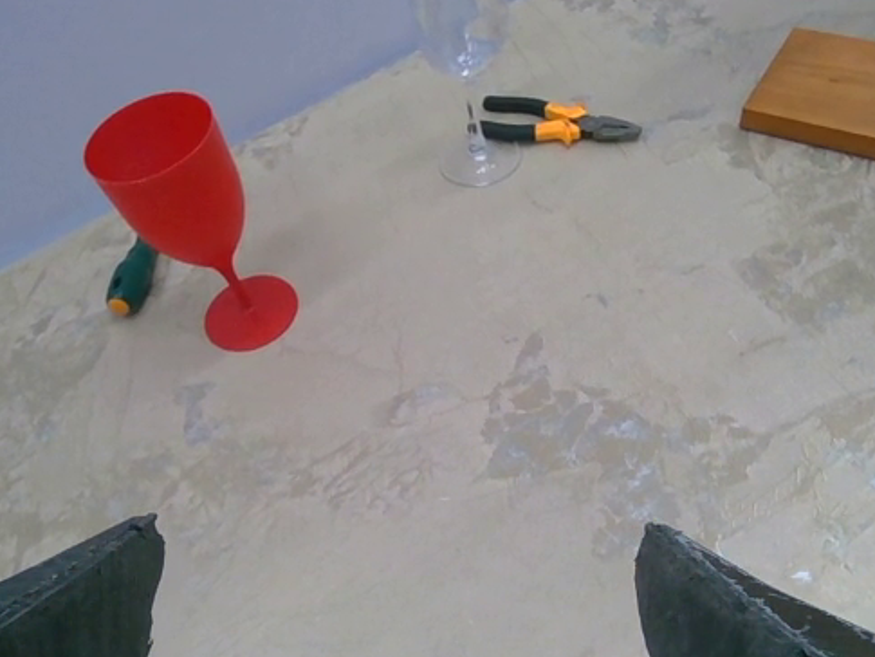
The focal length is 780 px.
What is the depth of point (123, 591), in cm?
12.5
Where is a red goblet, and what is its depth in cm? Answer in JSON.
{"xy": [166, 175], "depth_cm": 44.2}
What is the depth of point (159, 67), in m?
0.653
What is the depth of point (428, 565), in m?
0.458
